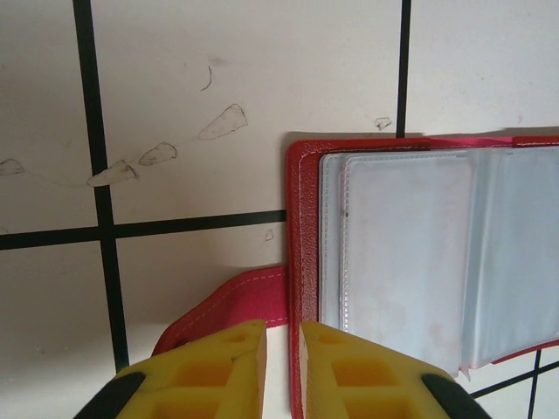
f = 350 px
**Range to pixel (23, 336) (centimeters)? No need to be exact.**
9 centimeters

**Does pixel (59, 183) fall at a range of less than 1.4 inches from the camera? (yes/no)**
No

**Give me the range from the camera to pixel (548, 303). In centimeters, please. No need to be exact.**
16 centimeters

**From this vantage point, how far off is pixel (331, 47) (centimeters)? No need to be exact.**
11 centimeters

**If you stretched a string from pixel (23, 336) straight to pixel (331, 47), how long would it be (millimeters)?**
123 millimeters

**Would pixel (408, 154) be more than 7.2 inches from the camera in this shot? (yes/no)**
No

